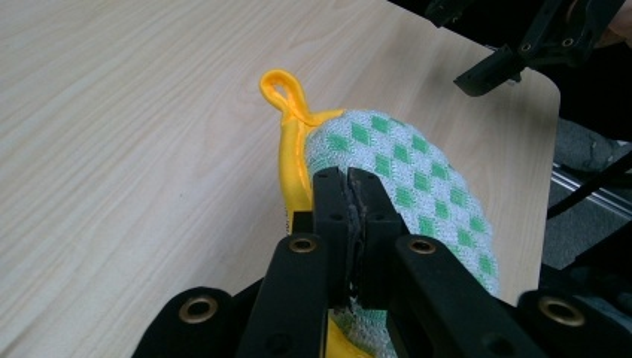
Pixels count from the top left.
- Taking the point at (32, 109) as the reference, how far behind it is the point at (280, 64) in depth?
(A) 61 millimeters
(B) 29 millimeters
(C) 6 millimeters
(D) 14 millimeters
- A
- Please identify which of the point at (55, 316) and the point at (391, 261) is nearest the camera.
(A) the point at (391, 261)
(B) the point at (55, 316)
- A
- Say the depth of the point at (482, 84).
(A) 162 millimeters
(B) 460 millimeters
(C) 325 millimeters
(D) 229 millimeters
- D
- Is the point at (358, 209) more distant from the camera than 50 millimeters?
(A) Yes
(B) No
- A
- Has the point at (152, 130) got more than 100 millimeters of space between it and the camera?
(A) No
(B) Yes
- B
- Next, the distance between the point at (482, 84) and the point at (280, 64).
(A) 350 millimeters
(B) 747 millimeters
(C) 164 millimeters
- C
